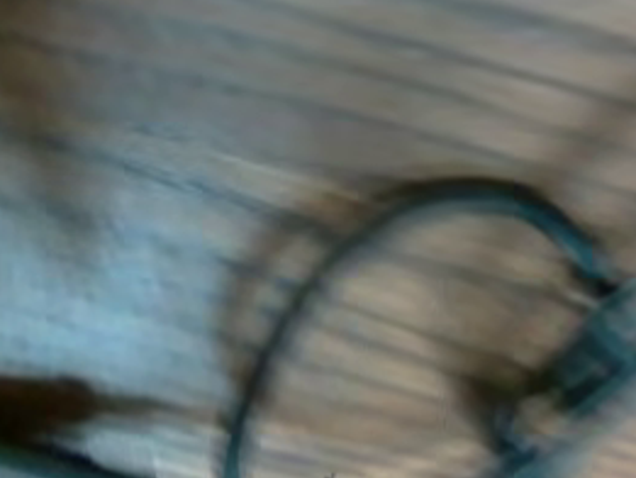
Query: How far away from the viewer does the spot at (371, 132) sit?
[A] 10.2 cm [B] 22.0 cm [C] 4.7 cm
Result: [A]
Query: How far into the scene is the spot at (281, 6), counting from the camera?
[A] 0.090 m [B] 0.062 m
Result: [A]
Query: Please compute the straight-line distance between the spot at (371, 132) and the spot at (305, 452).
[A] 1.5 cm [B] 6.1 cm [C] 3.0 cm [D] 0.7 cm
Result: [B]
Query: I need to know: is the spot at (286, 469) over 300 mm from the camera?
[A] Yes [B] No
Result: [B]
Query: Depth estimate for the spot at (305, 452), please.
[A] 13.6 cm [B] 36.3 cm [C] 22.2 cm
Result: [A]
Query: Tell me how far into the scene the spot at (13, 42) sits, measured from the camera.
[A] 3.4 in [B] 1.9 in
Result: [A]
